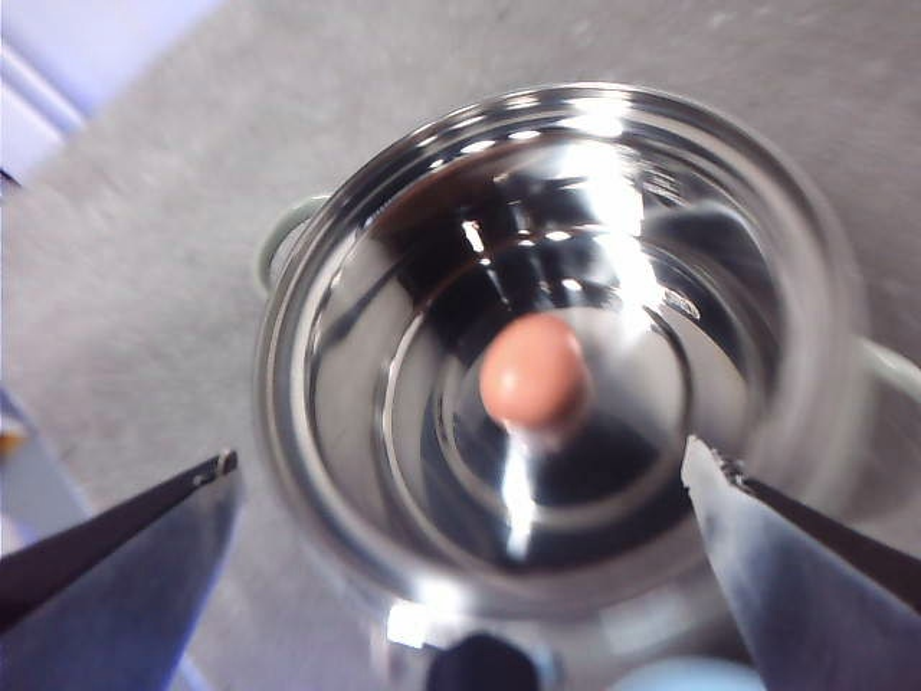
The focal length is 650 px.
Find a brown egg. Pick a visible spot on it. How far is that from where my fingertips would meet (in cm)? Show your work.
Where the fingertips would meet: pixel (471, 468), depth ≈ 13.4 cm
Brown egg: pixel (533, 375), depth ≈ 29.6 cm
Ahead = object depth - fingertip depth = 29.6 - 13.4 = 16.2 cm
Right of the fingertips ≈ 2.8 cm
Down from the fingertips ≈ -1.2 cm
Total distance = √(ahead² + right² + down²) = √(16.2² + 2.8² + (-1.2)²) = 16.5 cm
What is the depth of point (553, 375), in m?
0.296
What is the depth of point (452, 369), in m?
0.374
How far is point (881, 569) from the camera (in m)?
0.087
